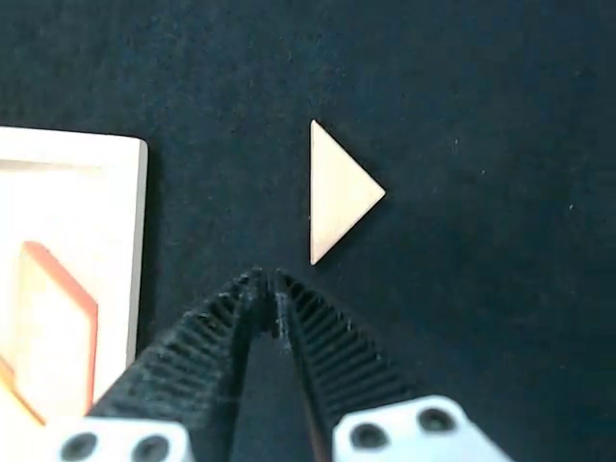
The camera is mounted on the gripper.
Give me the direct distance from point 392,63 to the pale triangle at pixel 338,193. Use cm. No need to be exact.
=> 5 centimetres
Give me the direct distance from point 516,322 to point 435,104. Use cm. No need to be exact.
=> 9 centimetres
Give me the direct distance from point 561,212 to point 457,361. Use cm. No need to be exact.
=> 7 centimetres
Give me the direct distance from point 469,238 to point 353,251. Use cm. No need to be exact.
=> 4 centimetres
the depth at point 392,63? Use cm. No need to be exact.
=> 16 centimetres
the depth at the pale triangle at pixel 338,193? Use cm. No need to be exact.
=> 15 centimetres
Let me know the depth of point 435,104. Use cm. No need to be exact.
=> 16 centimetres
